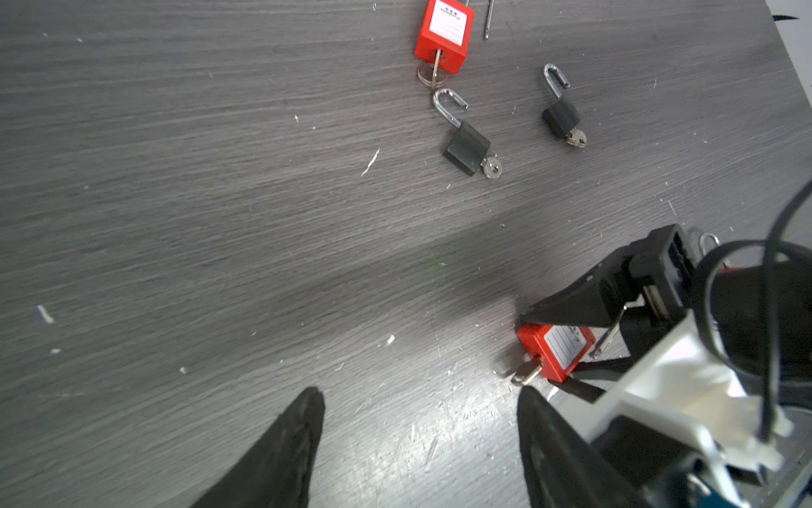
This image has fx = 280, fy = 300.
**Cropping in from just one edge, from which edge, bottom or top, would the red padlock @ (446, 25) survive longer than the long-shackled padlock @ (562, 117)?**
bottom

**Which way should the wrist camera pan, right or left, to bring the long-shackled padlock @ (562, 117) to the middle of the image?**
right

